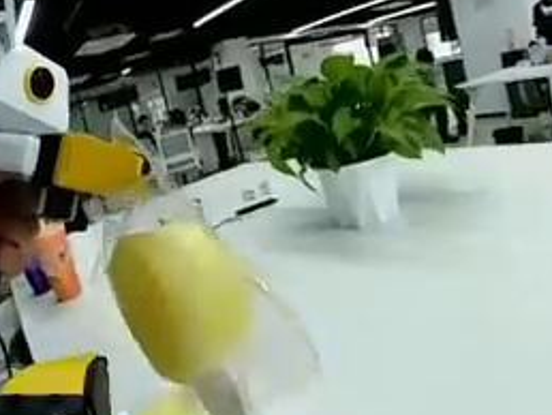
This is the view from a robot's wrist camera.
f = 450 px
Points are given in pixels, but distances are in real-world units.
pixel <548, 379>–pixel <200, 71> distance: 6124 millimeters
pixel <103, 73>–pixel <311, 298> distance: 6029 millimeters
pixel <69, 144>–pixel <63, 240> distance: 789 millimeters
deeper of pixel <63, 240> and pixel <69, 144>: pixel <63, 240>
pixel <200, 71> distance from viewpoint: 5962 millimeters
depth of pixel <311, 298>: 631 millimeters
